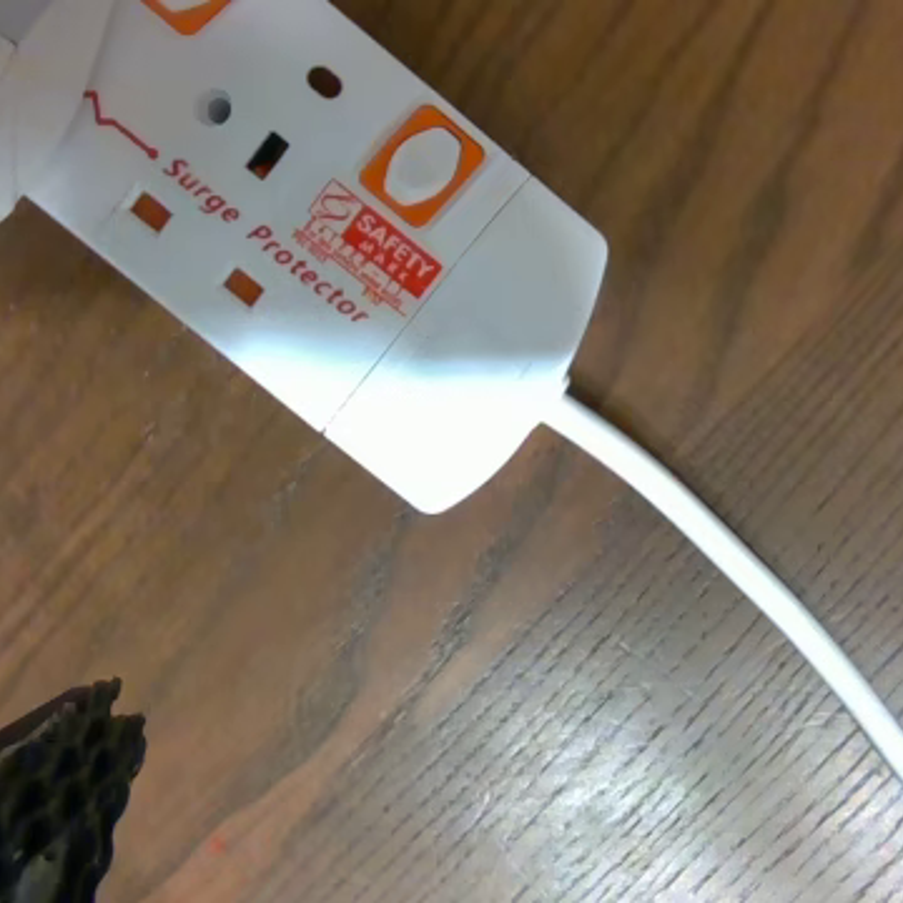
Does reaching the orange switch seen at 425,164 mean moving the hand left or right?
left

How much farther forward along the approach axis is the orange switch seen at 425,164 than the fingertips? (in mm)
90 millimetres

